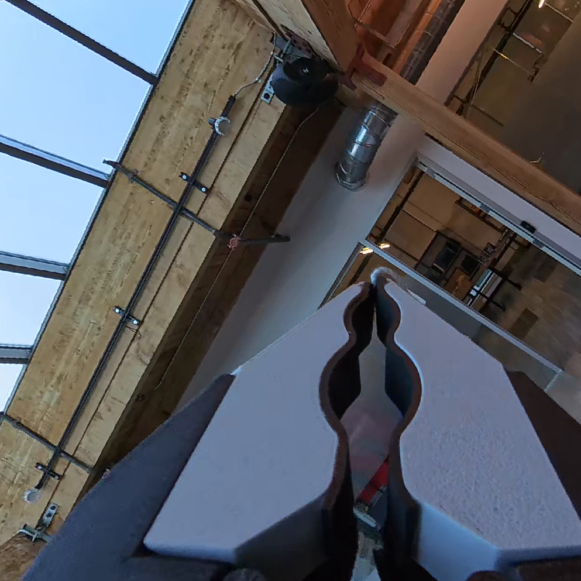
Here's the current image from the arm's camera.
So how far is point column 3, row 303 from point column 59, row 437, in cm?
118.3 cm

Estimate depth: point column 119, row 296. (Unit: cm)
400.2 cm

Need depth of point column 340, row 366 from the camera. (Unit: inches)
3.9 in

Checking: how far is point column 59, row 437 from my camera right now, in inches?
171.5 in

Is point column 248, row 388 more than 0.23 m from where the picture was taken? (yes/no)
no

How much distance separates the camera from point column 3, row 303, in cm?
423.7 cm

